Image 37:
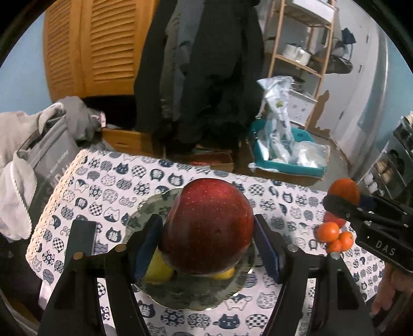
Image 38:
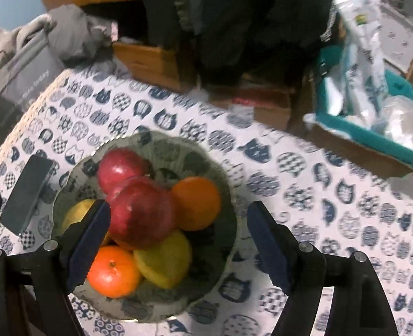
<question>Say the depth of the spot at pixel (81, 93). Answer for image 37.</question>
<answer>Depth: 55.2 cm.</answer>
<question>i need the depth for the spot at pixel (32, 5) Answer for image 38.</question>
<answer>51.9 cm, roughly.</answer>
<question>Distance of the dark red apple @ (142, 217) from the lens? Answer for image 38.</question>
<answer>It's roughly 16.5 cm from the lens.</answer>
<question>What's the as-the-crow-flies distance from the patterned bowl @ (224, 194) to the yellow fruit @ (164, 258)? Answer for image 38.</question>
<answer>It comes to 9.8 cm.</answer>
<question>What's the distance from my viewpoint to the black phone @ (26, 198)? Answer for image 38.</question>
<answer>It's roughly 26.9 cm from the lens.</answer>
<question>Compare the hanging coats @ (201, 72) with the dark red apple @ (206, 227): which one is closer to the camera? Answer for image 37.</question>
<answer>the dark red apple</answer>
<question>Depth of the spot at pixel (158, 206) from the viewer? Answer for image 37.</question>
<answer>I'd estimate 34.8 cm.</answer>
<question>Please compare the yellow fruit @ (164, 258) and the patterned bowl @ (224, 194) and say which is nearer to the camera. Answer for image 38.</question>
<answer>The yellow fruit sits closer.</answer>
